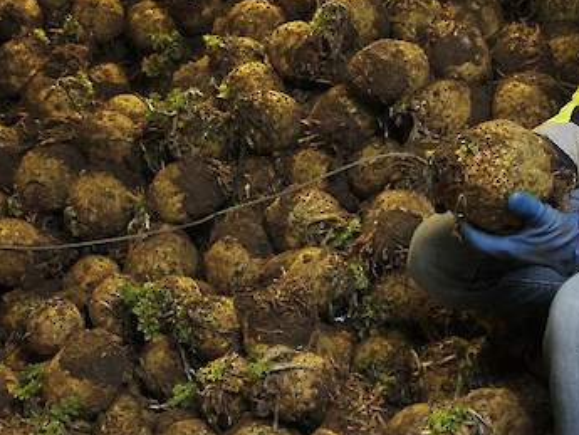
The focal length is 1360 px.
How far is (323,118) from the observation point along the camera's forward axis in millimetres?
4056

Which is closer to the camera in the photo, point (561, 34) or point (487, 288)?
point (487, 288)

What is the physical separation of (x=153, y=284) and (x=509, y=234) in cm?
124

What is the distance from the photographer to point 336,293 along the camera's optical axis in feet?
11.9

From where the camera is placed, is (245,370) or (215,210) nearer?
(245,370)

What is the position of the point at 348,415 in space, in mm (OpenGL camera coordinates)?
(143, -486, -3373)

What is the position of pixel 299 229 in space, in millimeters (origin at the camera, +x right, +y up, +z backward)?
(27, -33, -3873)

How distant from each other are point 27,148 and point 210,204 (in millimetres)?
740

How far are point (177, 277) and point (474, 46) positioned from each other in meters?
1.13

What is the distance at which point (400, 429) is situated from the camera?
328cm

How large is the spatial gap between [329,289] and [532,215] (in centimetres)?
92

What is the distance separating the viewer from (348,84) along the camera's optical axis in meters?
4.09

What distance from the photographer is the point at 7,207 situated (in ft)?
14.1

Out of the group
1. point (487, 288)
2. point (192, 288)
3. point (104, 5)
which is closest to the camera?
point (487, 288)

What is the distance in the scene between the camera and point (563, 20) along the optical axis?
4266 mm

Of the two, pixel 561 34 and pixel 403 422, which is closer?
pixel 403 422

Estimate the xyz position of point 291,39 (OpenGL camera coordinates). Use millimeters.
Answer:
(4, 555, -4248)

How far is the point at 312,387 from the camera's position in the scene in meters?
3.35

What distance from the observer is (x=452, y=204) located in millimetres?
2921

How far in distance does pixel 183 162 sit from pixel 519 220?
150cm

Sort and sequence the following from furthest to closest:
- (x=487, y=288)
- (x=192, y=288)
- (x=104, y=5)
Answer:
(x=104, y=5), (x=192, y=288), (x=487, y=288)

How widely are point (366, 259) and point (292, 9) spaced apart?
1210 mm

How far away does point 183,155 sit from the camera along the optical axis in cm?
413
